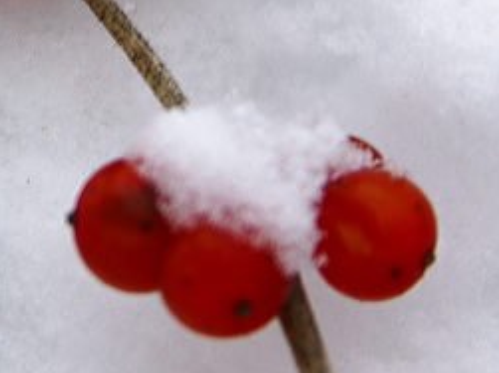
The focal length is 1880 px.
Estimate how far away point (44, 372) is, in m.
0.11
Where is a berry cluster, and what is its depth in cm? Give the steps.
Position in the image: (245, 262)
Edge pixels: (78, 250), (436, 239)
Apparent size = √((436 − 78)² + (250 − 239)²) = 358 px
Physical size ≈ 1.9 cm
Distance = focal length × physical size ÷ apparent size = 1880 × 1.9 ÷ 358 = 10.0 cm
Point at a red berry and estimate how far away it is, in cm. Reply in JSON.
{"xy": [374, 235], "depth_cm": 9.9}
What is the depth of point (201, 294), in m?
0.10
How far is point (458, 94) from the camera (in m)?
0.11
